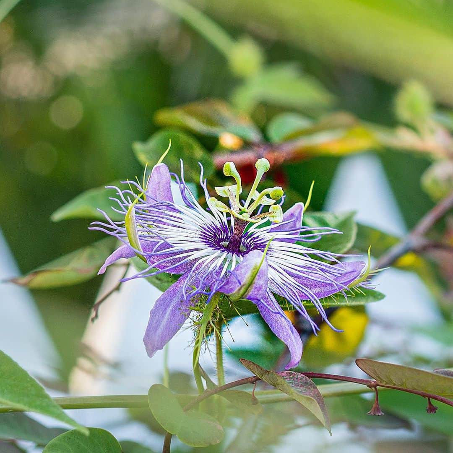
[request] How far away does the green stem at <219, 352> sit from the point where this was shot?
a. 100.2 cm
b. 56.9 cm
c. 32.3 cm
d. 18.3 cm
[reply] d
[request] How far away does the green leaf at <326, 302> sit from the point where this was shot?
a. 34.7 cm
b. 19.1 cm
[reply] b
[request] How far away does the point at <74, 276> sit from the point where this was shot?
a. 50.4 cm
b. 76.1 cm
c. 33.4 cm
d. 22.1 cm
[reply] d
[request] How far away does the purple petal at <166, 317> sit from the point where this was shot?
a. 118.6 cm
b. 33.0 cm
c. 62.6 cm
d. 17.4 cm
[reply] d
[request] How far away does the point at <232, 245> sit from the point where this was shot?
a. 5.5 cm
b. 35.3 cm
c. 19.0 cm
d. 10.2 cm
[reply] c
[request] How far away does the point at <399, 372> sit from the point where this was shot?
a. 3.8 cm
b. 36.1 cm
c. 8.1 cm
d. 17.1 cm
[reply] d
